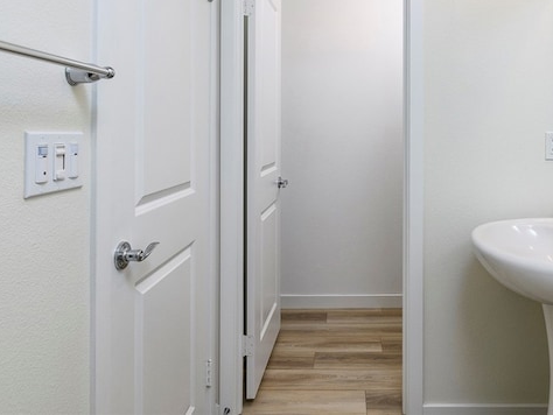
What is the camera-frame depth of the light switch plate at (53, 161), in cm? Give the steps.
Edges: (52, 131), (52, 193)
Real span across the view ≈ 11.1 cm
Span in pixels = 193 − 131 = 62 px
Focal length ≈ 420 px
Depth = focal length × real span ÷ span in pixels = 420 × 11.1 ÷ 62 = 75.2 cm
